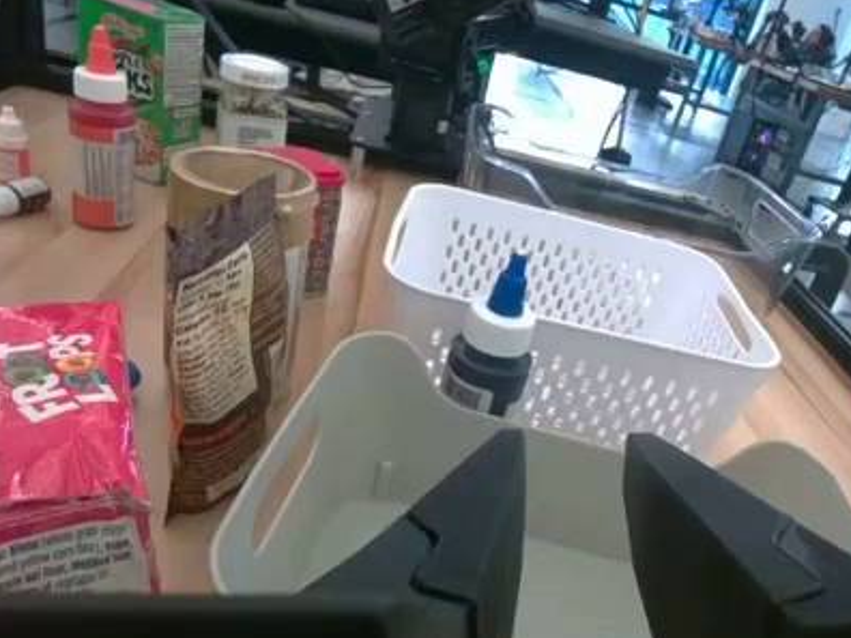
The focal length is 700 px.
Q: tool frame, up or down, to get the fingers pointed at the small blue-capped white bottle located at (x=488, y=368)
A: down
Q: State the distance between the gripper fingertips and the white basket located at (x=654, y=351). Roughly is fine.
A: approx. 0.21 m
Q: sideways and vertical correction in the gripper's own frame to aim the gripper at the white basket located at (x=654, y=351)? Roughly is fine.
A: 0.05 m right, 0.06 m down
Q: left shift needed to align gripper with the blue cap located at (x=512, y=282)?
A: yes
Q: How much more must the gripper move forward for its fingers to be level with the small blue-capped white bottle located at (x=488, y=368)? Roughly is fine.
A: approx. 0.16 m
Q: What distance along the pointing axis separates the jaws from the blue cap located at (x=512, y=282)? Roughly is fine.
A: approx. 0.17 m
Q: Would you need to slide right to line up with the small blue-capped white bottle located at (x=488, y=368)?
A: no
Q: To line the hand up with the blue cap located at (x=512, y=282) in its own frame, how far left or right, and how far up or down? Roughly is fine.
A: 0.01 m left, 0.02 m down
